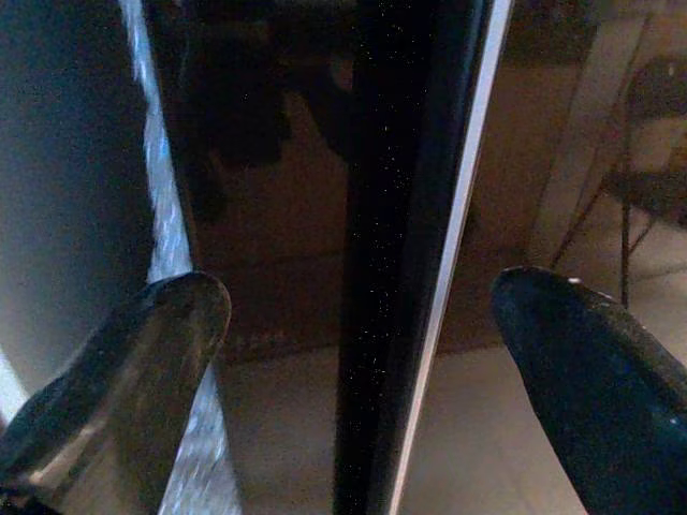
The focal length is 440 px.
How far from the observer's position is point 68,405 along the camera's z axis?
0.057 metres

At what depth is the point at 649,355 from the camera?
6.4 cm

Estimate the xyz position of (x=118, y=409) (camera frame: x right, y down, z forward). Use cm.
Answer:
(-3.2, 2.2, 6.1)

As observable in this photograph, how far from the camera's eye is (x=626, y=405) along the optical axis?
0.209 ft

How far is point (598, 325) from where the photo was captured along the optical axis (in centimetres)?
7.1

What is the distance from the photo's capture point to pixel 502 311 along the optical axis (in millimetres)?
94

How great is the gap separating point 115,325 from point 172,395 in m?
0.015

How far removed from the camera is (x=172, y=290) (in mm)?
83

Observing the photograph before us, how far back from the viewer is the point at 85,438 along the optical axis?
56 mm

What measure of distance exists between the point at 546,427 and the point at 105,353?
0.077m

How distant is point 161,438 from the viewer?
0.225 ft

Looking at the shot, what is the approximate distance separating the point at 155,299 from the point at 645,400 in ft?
0.260

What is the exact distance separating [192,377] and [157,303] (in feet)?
0.048

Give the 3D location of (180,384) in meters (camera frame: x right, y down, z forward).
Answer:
(-0.028, 0.023, 0.075)

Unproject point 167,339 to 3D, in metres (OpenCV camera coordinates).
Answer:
(-0.030, 0.015, 0.075)

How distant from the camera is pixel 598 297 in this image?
0.254ft

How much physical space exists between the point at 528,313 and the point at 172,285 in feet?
0.232
